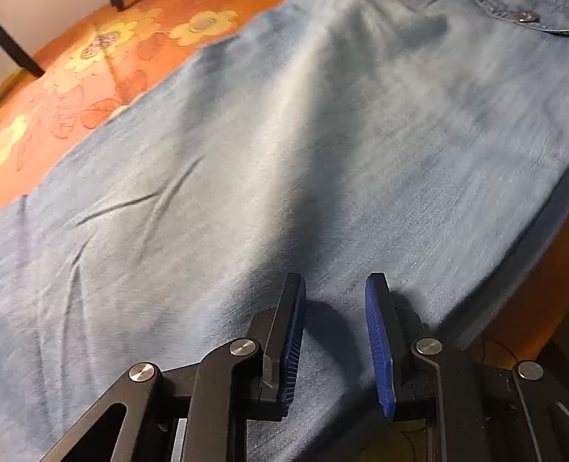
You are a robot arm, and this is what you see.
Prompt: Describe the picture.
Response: Two dark gripper fingers are held over a faded blue garment spread across an orange surface with a floral pattern.

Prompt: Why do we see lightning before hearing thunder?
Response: Light travels much faster than sound.

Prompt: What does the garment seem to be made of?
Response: It seems to be made of denim.

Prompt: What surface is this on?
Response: An orange floral-patterned surface

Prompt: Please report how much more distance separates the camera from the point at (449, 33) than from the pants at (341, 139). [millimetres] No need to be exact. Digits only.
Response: 28

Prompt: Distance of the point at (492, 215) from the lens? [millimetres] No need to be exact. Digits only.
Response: 118

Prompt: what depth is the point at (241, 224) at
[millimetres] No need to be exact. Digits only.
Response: 141

